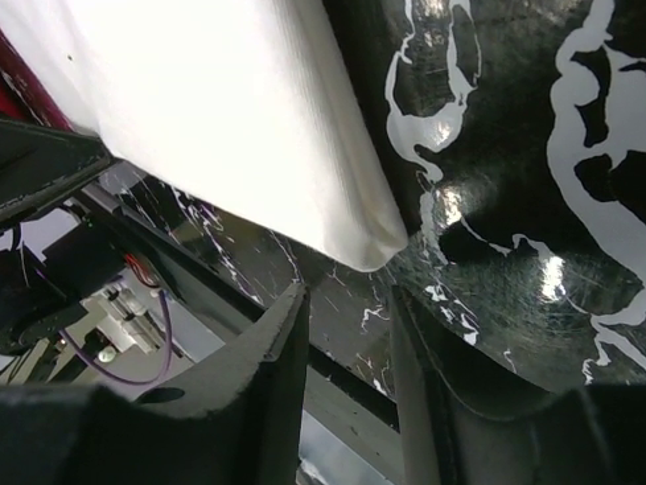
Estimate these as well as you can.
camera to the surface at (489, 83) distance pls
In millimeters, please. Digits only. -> 91
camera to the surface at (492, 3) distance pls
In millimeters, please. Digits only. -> 80
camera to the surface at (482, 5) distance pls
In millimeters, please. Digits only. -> 81
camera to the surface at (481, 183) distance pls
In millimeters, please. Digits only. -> 110
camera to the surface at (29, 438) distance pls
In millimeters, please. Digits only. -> 34
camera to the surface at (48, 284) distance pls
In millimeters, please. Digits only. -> 487
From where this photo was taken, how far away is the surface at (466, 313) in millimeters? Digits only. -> 152
